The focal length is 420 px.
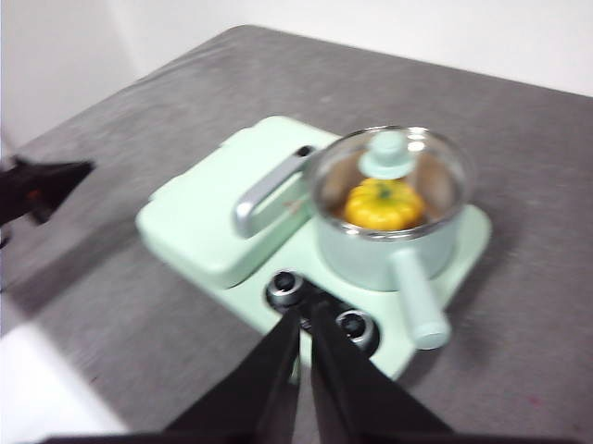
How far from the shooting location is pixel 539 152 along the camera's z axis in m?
0.613

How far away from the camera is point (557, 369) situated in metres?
0.404

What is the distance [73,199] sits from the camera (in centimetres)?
67.6

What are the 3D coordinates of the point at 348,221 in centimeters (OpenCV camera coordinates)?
(4.9, 0.1, 45.1)

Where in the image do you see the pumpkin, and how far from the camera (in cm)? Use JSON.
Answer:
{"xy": [382, 204], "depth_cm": 43.7}

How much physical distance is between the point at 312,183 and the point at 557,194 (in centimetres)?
35.0

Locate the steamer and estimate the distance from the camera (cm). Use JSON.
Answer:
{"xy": [384, 244], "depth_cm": 37.1}

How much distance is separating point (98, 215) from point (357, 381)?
0.652 meters

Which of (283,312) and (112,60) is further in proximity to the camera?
(112,60)

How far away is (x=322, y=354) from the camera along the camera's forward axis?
0.092m

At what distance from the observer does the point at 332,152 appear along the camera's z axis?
44.4cm

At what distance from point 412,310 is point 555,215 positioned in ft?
1.013

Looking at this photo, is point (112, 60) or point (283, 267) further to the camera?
point (112, 60)

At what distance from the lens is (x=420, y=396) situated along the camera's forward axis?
0.404m

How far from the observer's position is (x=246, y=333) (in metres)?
0.474

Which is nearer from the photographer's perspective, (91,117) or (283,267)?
(283,267)

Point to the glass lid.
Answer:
[390, 162]

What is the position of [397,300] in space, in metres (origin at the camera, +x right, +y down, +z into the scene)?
(0.093, 0.079, 0.417)

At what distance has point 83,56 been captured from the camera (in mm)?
1397
